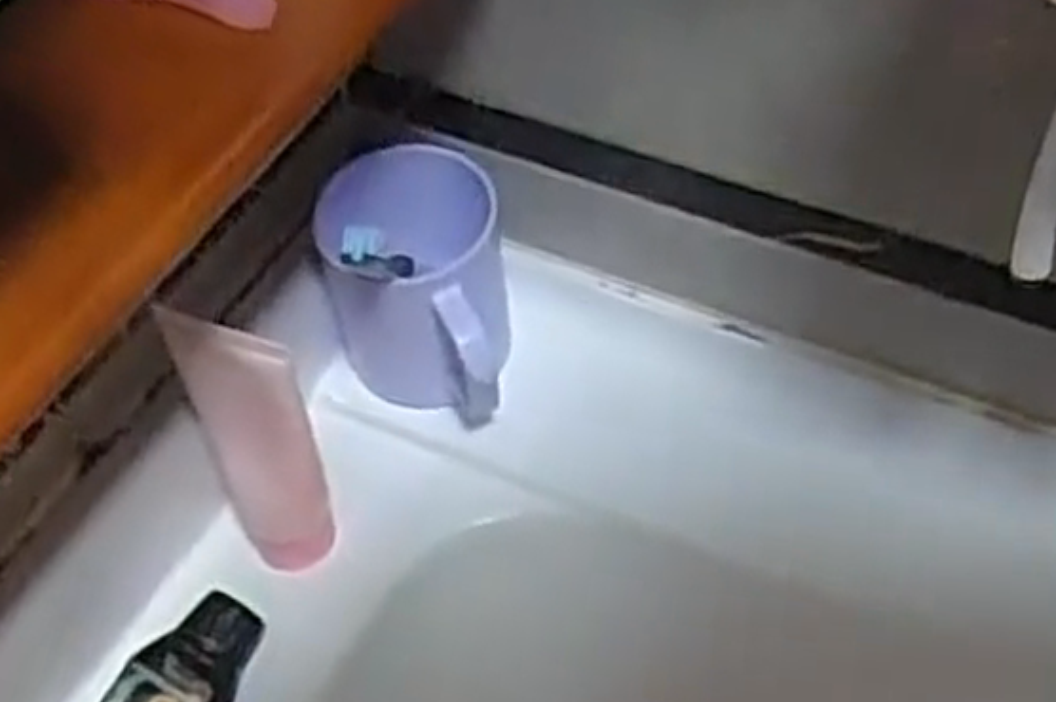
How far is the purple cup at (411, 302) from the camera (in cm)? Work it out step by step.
Endpoints: (438, 144), (471, 429)
Actual size ≈ 13.6 cm
Size in the image = sqrt((471 - 438)^2 + (429 - 144)^2) = 287 px
Focal length ≈ 1410 px
Depth = focal length * actual size / size in the image = 1410 * 13.6 / 287 = 66.8 cm
